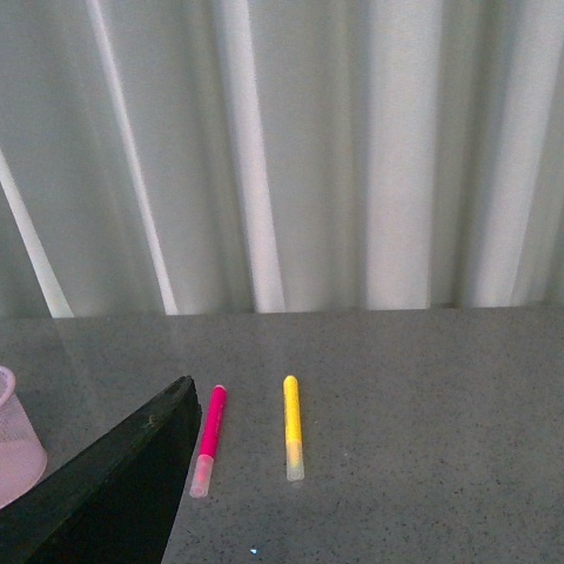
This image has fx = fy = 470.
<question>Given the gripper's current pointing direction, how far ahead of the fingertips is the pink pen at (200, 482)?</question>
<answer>7.6 in in the pointing direction.</answer>
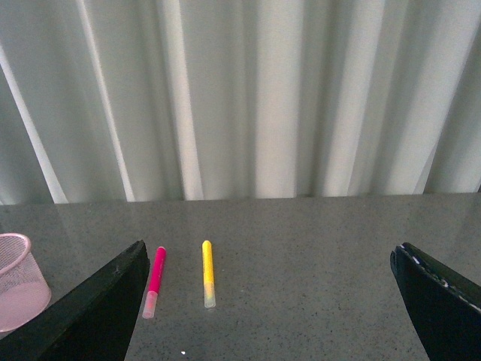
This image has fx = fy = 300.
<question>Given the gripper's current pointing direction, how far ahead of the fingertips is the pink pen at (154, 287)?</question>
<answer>9.0 in in the pointing direction.</answer>
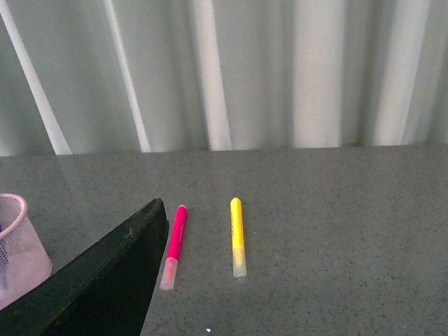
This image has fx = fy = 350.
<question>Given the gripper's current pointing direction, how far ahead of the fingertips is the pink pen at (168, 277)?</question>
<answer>7.6 in in the pointing direction.</answer>
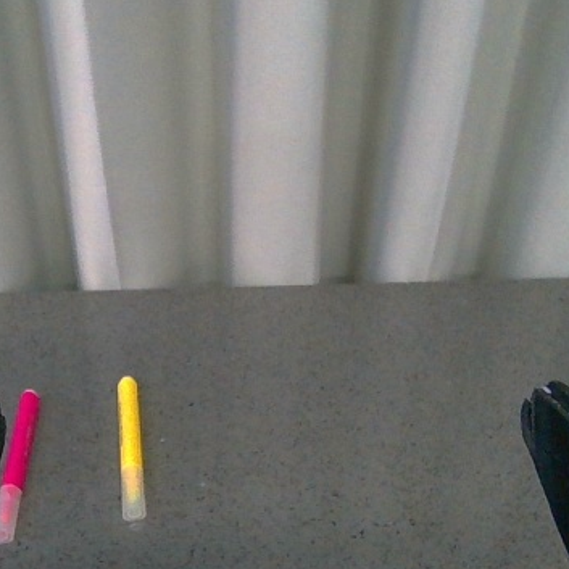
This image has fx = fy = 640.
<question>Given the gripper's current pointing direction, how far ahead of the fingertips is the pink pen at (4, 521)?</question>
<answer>7.7 in in the pointing direction.</answer>
